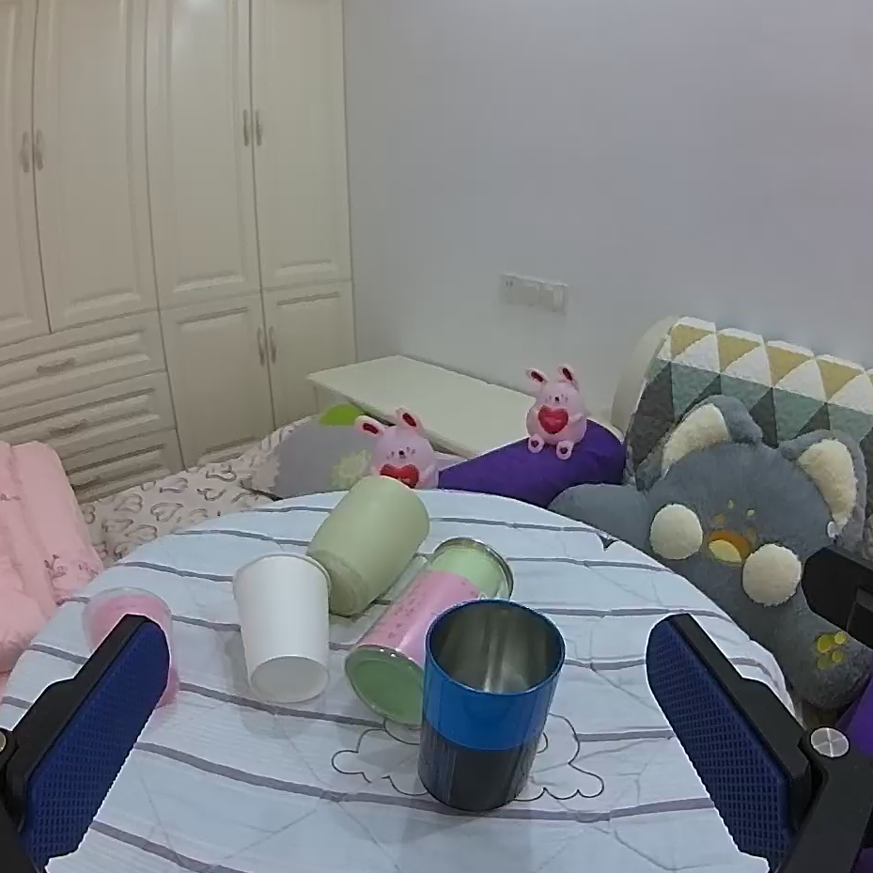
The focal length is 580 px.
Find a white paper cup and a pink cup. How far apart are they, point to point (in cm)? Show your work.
White paper cup: pixel (277, 590), depth ≈ 37.5 cm
Pink cup: pixel (105, 607), depth ≈ 35.2 cm
Gap in the image plane ≈ 12.1 cm
Depth gap = 37.5 − 35.2 = 2.3 cm
Total distance = √(gap in the image plane² + depth gap²) = √(12.1² + 2.3²) = 12.3 cm
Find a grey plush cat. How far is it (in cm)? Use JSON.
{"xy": [737, 509], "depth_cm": 79.3}
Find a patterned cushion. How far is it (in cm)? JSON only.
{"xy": [789, 387], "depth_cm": 86.5}
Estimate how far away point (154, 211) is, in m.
1.727
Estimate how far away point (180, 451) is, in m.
2.043
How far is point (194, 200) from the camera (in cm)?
179.6
